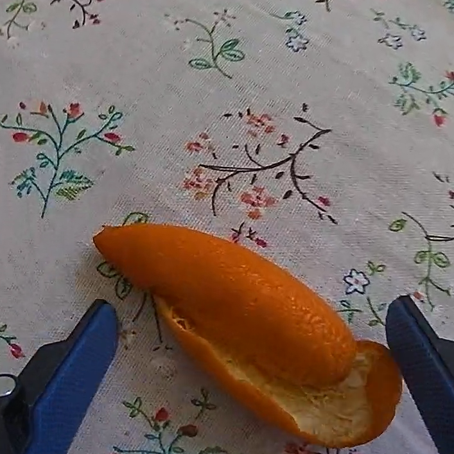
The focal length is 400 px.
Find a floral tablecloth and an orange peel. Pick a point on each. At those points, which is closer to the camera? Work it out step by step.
Floral tablecloth: at (261, 34), depth ≈ 15.5 cm
Orange peel: at (254, 329), depth ≈ 10.3 cm
Depths: 10.3 < 15.5
Closer: orange peel
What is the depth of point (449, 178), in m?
0.15
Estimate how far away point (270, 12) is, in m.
0.16
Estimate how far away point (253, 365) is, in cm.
10.5
